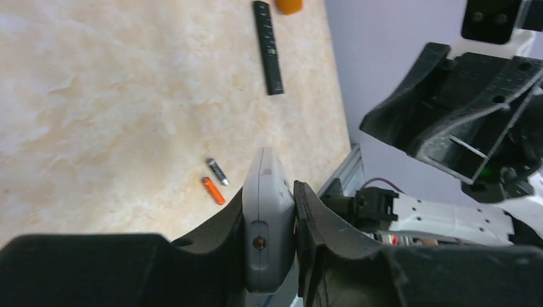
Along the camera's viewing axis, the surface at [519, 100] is 207 millimeters out.
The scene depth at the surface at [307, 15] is 615 millimeters.
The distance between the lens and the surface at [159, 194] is 295 millimeters.
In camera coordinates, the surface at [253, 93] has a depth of 440 millimeters.
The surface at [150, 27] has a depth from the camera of 294 millimeters.
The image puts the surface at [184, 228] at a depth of 319 millimeters.
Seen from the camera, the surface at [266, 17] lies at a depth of 454 millimeters.
